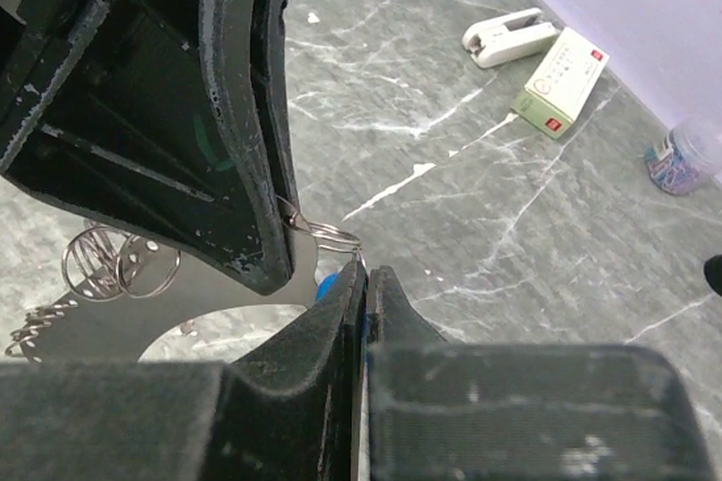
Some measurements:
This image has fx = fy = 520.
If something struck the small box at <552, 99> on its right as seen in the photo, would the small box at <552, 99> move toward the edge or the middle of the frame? the middle
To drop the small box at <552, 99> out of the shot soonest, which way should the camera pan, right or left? left
